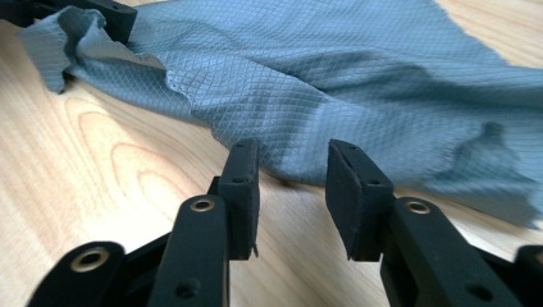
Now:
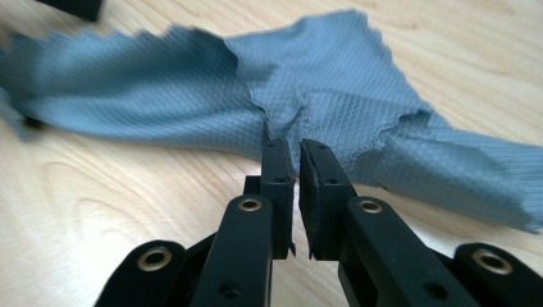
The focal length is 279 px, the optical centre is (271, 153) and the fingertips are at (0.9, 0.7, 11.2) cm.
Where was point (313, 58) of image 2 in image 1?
[346, 2]
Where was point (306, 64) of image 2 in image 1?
[338, 5]
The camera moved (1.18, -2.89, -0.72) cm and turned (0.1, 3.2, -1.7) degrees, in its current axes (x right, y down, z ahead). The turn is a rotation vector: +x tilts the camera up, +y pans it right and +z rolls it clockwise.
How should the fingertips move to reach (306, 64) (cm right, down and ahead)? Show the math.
In image 1: (338, 5)
Lens distortion: small
Corrected for the turn = (338, 5) rotated by (-0.1, -3.2, 1.7) degrees = (326, 9)
Parallax in y = 9 - 64 = -55 px
Pixels from centre = 9 - 153 = -144 px
Depth = (focal length * move down - pixels from centre * move ahead) / parallax = (279 * (-2.89) - (-144) * (-0.72)) / (-55) = (-806.31 - 103.68) / (-55) = -909.99 / (-55) = 16.5 cm
Right of the camera = (x - centre x) * depth / focal length = (306 - 271) * 16.5 / 279 = 2.1 cm
Down from the camera = (y - centre y) * depth / focal length = (64 - 153) * 16.5 / 279 = -5.3 cm
Offset = (right, down, depth) - fingertips = (2.1, -5.3, 16.5) - (0.9, 0.7, 11.2) = (1.2, -6.0, 5.3) cm
Between the fingers? no
